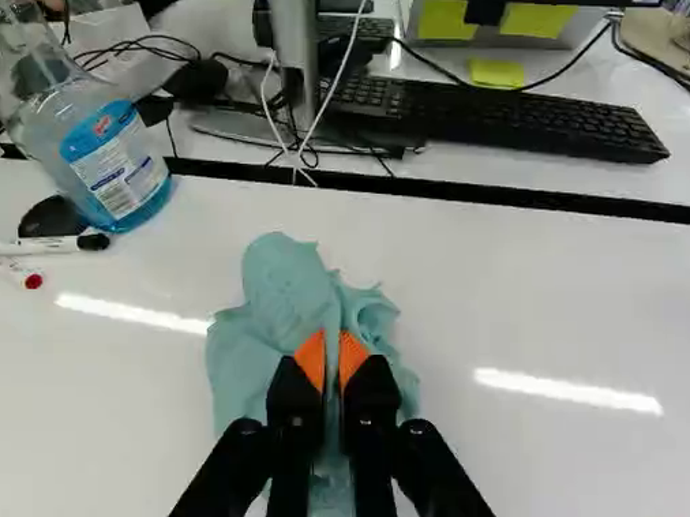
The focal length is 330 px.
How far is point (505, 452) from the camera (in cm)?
24.6
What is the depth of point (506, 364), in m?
0.28
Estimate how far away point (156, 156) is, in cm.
36.6
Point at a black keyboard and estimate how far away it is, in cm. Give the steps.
Position in the image: (490, 117)
Endpoints: (332, 101), (656, 136)
Size in the image = sqrt((656 - 332)^2 + (136 - 101)^2) = 326 px
Actual size ≈ 41.9 cm
Distance from the camera = focal length * actual size / size in the image = 330 * 41.9 / 326 = 42.4 cm
